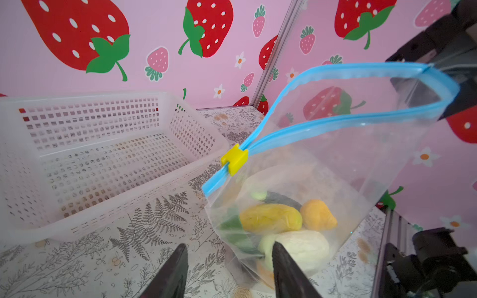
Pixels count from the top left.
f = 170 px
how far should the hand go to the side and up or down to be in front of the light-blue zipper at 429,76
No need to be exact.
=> 19 cm right and 8 cm up in the gripper frame.
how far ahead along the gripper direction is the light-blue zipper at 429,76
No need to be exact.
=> 11 cm along the approach axis.
